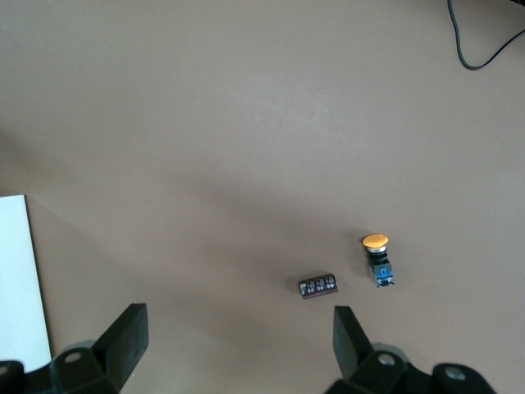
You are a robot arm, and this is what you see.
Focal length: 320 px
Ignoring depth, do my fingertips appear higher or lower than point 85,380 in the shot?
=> Higher
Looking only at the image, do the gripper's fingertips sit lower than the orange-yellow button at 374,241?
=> Yes
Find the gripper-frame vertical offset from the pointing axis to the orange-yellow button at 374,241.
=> 0.050 m down
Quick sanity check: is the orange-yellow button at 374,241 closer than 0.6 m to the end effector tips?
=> Yes
